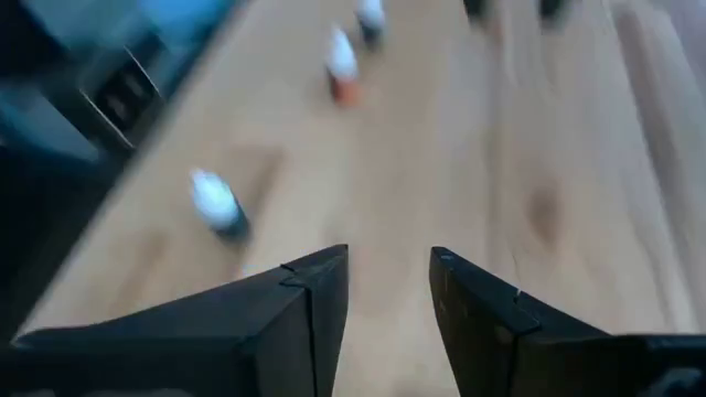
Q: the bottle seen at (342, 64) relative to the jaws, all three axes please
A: Left: 0.02 m, up: 0.06 m, forward: 0.15 m.
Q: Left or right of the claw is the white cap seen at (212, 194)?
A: Left.
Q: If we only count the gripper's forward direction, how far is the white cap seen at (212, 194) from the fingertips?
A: 0.06 m.
